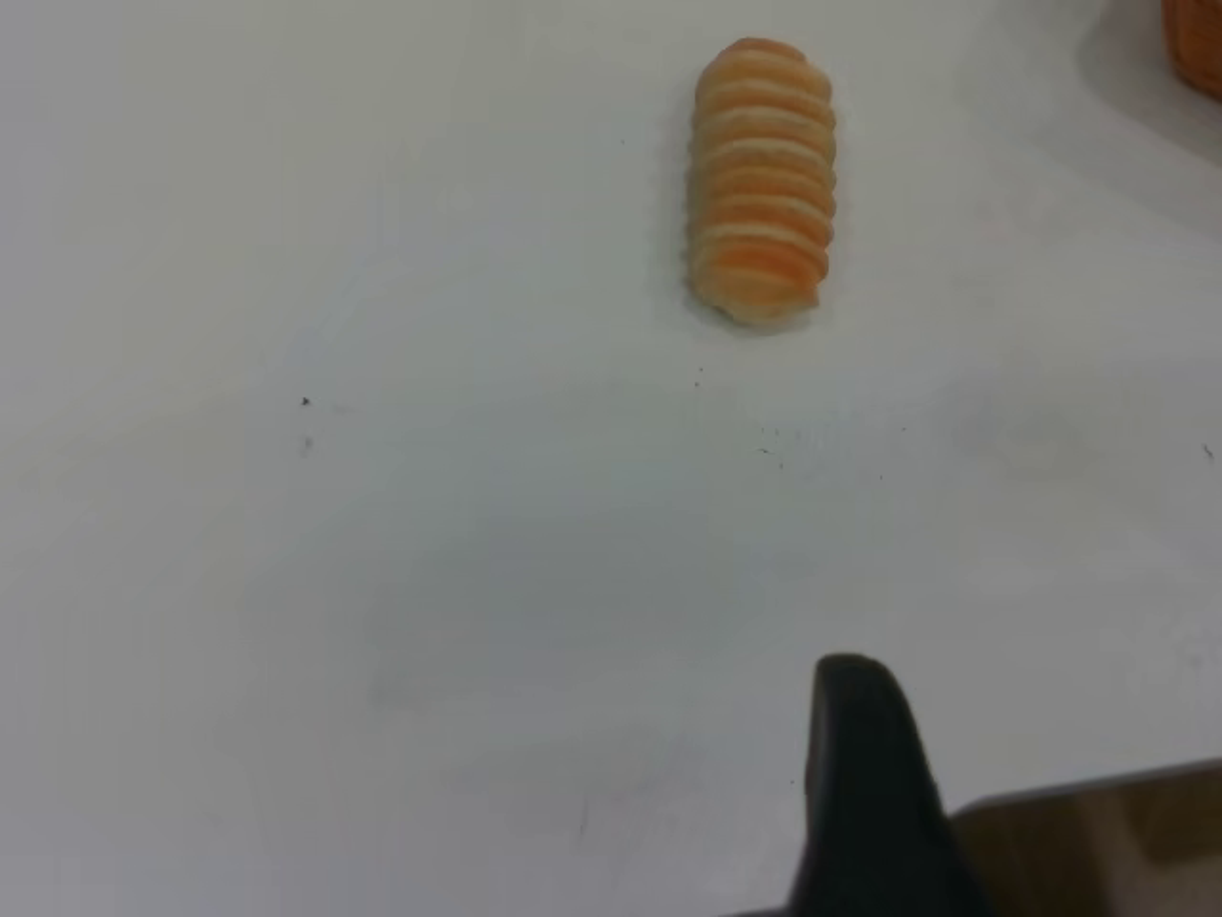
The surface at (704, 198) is 3 cm above the table.
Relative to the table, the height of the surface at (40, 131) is 0 cm.
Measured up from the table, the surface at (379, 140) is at 0 cm.
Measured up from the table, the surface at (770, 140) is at 4 cm.
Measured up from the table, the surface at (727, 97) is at 4 cm.
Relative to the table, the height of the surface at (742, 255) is 4 cm.
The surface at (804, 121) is 4 cm above the table.
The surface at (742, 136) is 4 cm above the table.
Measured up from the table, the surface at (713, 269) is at 3 cm.
